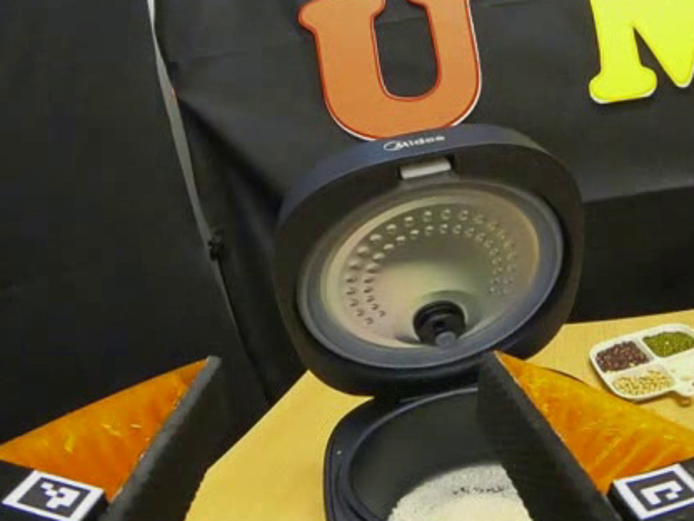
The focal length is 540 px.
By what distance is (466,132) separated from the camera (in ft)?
0.989

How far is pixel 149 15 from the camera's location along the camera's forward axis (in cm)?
84.7

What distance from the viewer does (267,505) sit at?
0.473 metres

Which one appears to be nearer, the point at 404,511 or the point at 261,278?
the point at 404,511

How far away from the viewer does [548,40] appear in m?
0.692

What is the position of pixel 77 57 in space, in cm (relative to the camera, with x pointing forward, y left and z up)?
(74.8, 46.0, 35.5)

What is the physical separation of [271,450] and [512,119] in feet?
2.008

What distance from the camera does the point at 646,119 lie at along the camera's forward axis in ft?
2.195

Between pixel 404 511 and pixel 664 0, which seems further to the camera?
pixel 664 0

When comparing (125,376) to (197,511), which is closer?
(197,511)

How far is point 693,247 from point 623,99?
11.08 inches

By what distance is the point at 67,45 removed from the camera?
2.388ft

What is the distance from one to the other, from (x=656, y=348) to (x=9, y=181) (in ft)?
2.997

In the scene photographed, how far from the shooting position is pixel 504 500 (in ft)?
1.222

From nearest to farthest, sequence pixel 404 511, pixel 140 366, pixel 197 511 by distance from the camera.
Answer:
pixel 404 511 < pixel 197 511 < pixel 140 366

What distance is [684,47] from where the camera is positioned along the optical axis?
61.4 centimetres

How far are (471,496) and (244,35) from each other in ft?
2.804

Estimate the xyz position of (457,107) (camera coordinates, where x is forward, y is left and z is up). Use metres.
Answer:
(0.776, -0.173, 0.263)

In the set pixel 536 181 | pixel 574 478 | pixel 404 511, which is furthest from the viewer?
pixel 404 511

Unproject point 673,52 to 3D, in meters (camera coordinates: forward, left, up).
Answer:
(0.625, -0.489, 0.319)

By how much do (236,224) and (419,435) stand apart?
70.1 cm

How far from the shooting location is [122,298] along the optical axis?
0.870 m
